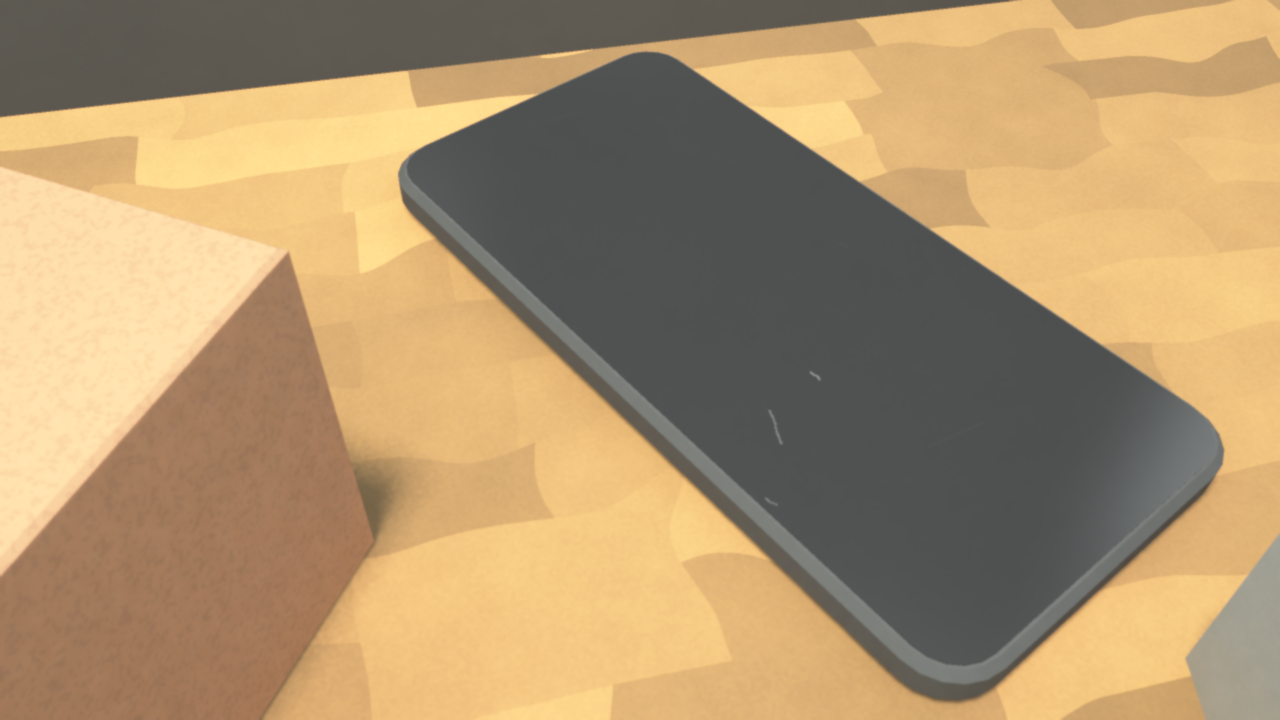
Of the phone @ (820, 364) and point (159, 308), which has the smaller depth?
point (159, 308)

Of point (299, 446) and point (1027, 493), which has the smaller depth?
point (299, 446)

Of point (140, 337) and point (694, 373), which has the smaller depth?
point (140, 337)

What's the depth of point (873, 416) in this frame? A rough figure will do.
190mm

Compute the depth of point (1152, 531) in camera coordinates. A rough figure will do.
177mm

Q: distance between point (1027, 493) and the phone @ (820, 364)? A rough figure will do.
40mm

